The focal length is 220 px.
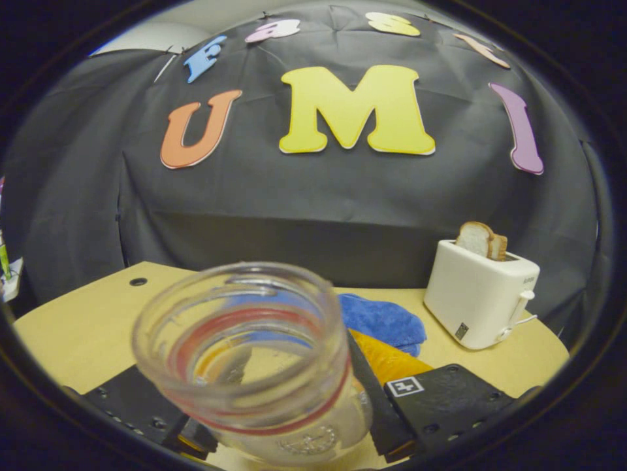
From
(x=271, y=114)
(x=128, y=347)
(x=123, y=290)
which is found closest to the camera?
(x=128, y=347)

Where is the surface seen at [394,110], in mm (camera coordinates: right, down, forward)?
(202, -350, 418)

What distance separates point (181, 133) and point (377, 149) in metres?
0.56

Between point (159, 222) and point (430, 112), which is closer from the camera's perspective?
point (430, 112)

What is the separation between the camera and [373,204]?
476mm

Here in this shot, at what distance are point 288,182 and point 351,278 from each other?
30.4 cm

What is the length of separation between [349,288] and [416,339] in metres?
0.27

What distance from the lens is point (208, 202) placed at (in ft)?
1.72

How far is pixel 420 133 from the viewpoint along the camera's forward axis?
41.5 centimetres

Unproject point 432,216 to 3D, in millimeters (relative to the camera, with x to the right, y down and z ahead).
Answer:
(280, -56, 452)

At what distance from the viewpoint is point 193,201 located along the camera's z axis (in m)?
0.53

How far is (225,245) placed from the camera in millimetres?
543

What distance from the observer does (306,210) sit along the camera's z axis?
49.9 centimetres

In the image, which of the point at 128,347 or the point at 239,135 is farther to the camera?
the point at 239,135

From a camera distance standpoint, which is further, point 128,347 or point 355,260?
point 355,260

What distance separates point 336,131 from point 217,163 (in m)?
0.32

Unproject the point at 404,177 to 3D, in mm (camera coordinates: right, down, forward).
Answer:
(209, -153, 449)

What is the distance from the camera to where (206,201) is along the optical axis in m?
0.52

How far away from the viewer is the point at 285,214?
506 mm

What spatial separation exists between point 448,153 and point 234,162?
0.53 m

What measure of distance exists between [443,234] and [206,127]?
708 mm

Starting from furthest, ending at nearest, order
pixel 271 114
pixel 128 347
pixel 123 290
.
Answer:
pixel 271 114 → pixel 123 290 → pixel 128 347

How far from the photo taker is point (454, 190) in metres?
0.42
